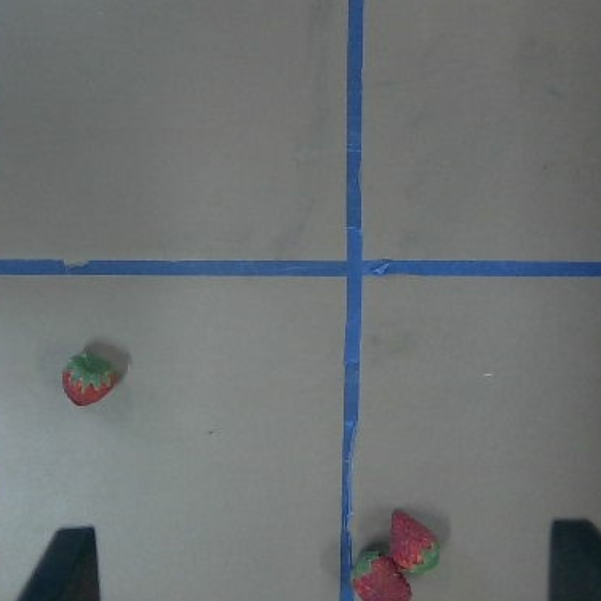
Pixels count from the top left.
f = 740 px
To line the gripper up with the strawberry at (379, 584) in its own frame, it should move 2.3 inches right and 6.7 inches down.
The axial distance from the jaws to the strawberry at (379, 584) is 11.6 inches.
